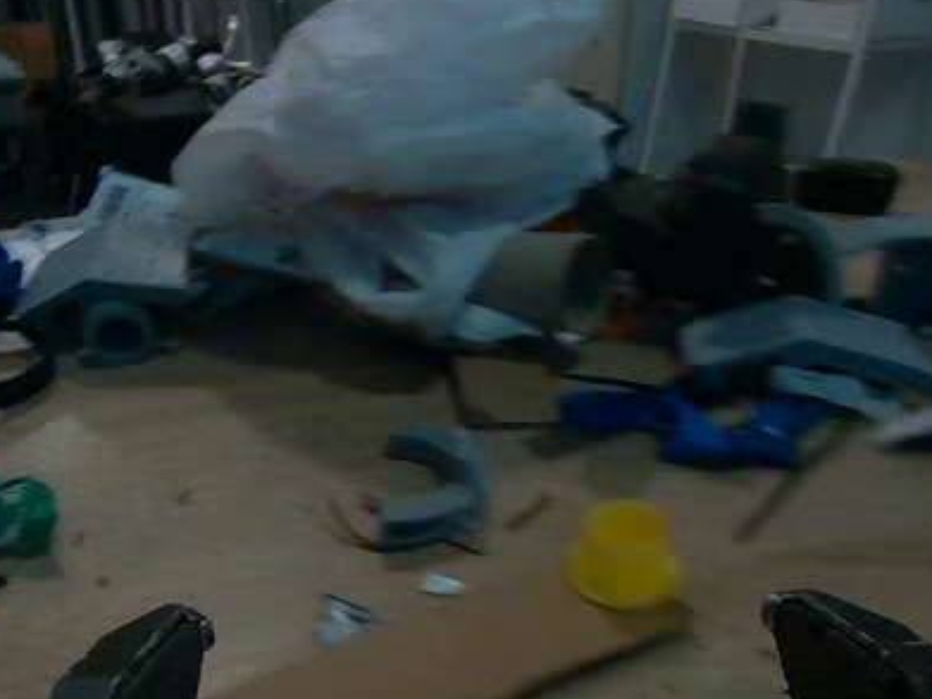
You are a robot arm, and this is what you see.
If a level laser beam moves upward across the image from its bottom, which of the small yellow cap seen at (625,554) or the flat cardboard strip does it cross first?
the flat cardboard strip

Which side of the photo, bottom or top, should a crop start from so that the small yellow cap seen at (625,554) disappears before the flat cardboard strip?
top

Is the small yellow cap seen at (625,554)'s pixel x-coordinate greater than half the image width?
yes

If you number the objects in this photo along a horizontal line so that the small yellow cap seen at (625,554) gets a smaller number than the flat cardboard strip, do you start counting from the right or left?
right

